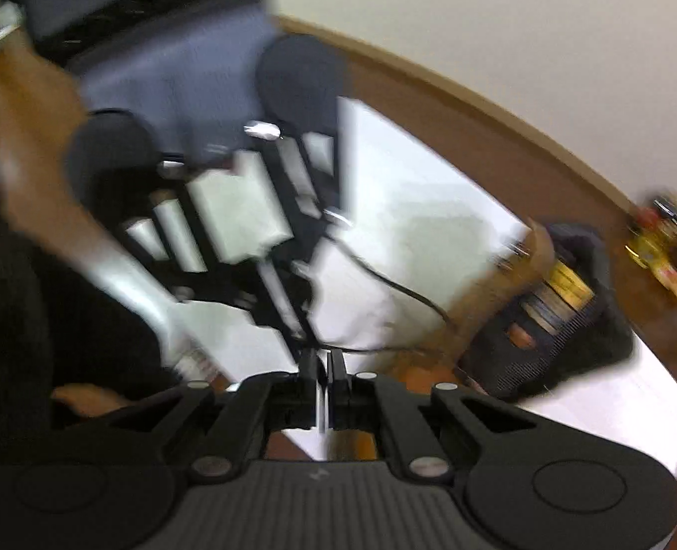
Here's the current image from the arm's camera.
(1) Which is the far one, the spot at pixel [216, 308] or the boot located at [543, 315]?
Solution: It's the spot at pixel [216, 308].
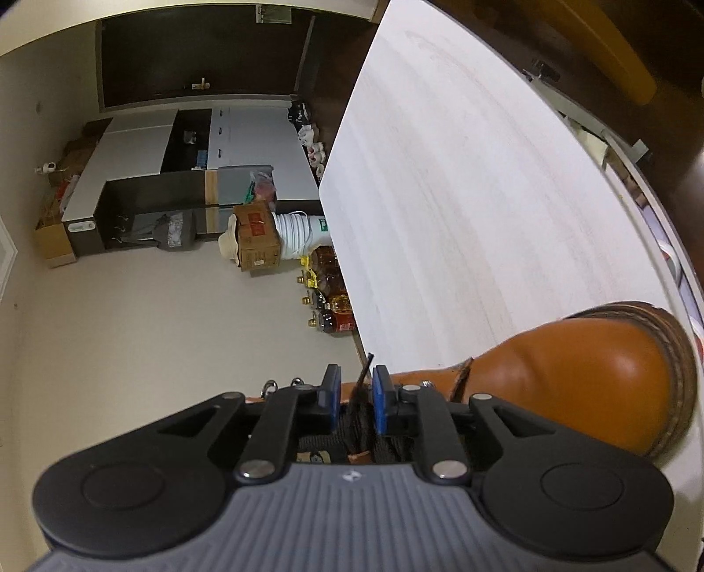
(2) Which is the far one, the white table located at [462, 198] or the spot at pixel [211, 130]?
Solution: It's the spot at pixel [211, 130].
